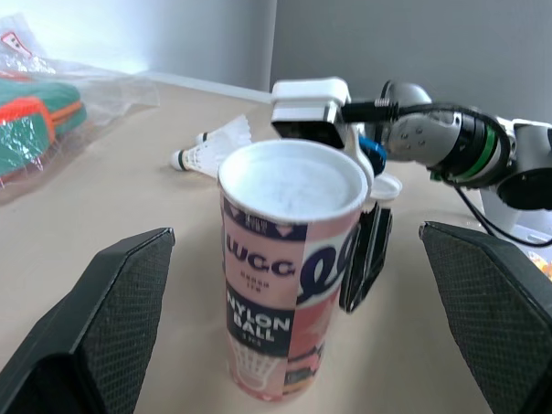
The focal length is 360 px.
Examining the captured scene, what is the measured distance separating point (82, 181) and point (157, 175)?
0.271 feet

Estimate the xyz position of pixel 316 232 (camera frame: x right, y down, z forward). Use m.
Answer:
(0.016, 0.010, 0.143)

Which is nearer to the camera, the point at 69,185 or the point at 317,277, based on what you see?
the point at 317,277

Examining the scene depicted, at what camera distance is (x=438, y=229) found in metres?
0.09

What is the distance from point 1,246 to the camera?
30.7 cm

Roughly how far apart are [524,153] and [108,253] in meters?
0.35

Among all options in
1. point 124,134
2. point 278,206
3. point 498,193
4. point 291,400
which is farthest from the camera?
point 124,134

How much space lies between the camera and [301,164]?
7.04 inches

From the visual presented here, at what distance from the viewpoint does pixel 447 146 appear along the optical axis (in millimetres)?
306

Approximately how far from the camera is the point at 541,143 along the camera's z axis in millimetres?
308

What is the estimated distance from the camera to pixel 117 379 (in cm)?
6.6

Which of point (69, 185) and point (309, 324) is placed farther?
point (69, 185)

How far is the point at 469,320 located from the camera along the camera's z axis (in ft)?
0.26

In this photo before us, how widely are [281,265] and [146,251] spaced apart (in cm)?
7.7

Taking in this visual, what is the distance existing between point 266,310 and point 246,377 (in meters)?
0.07

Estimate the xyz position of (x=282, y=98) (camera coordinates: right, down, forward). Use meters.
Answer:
(0.004, -0.068, 0.224)

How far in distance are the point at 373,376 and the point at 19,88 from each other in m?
0.48

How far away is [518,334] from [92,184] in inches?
16.93

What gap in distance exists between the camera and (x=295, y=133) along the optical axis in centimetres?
23.3

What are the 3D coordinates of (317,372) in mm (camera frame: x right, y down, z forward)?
(27, 108, 234)

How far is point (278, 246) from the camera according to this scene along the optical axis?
0.15 metres

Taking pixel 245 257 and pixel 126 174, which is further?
pixel 126 174

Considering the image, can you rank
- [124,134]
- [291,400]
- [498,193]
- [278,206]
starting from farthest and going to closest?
1. [124,134]
2. [498,193]
3. [291,400]
4. [278,206]
